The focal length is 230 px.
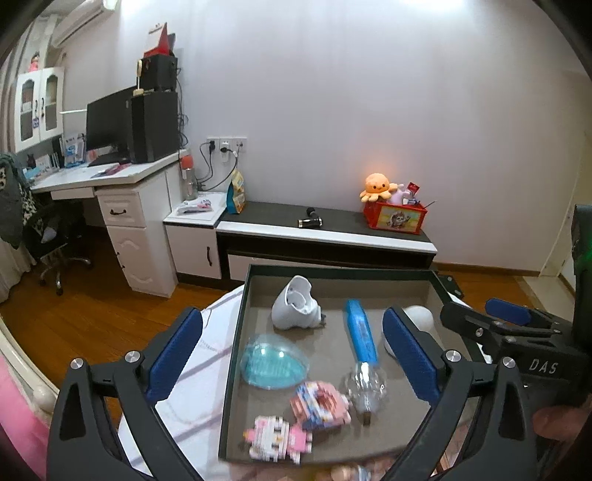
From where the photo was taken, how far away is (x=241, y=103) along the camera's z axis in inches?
42.61

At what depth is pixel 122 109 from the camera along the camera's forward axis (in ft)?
3.008

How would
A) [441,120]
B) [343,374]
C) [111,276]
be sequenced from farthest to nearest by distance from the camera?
[111,276], [441,120], [343,374]

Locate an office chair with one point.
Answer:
[56,241]

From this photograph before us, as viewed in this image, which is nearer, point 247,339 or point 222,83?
point 247,339

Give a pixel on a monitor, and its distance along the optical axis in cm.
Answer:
[111,122], 95.3 cm

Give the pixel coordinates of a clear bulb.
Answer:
(366, 389)

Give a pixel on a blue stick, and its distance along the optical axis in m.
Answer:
(361, 333), 0.257 m

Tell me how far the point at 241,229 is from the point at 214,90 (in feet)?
2.722

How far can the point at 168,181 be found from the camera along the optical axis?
1058mm

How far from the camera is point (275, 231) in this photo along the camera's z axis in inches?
43.28

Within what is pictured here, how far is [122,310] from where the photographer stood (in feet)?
3.374

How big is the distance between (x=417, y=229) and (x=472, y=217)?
68.2 centimetres

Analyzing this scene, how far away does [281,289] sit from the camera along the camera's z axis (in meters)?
0.312

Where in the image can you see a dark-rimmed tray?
(333, 271)

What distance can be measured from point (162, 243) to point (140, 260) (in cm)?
15.9

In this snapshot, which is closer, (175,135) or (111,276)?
(175,135)

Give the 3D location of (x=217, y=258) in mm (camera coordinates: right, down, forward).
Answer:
(-387, 77, 1168)

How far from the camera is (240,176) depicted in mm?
1233

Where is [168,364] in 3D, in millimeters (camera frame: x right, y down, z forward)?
(-46, 46, 69)

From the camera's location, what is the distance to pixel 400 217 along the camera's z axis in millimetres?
1155

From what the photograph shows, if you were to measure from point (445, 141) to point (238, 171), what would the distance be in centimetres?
130.3

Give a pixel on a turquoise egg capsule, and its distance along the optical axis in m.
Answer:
(272, 365), 0.223 m
